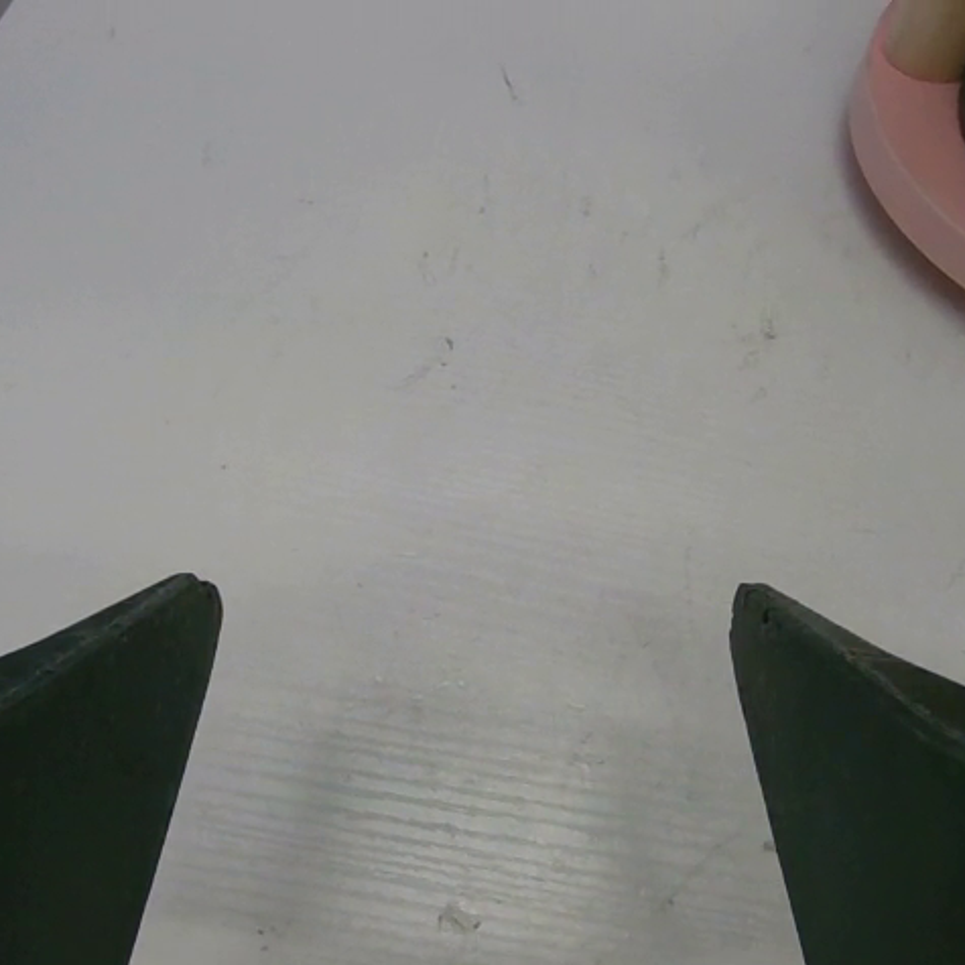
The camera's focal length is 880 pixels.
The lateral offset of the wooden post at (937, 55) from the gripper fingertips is 14 cm right.
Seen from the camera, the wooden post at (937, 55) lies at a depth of 27 cm.
